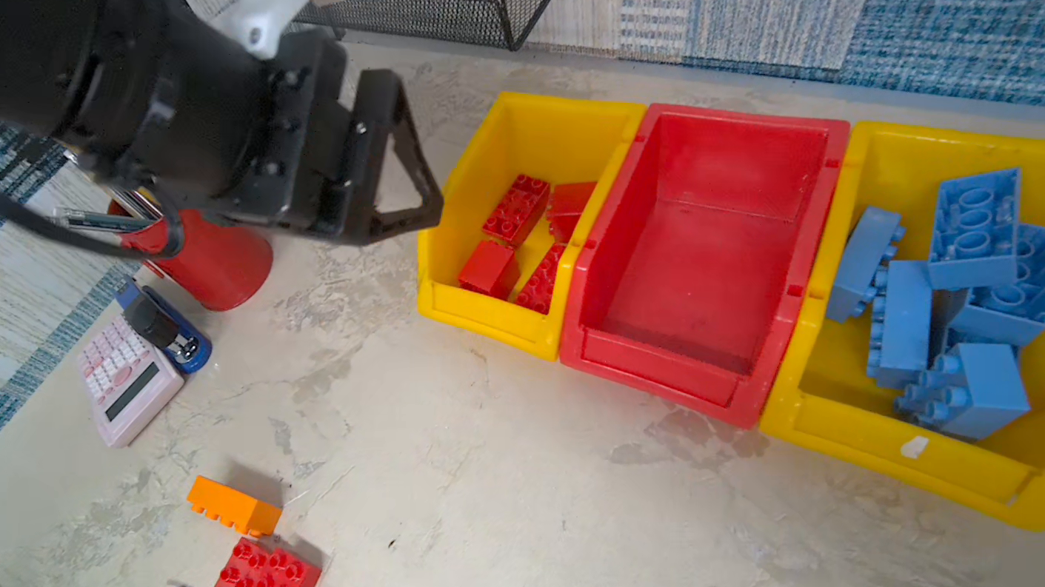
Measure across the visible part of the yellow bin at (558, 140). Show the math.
True span ≈ 18.3 cm
Edges: (475, 332), (559, 98)
Span in pixels = √((559 - 475)² + (332 - 98)²) = 249 px
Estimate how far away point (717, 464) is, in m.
0.315
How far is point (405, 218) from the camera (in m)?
0.236
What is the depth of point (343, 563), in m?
0.359
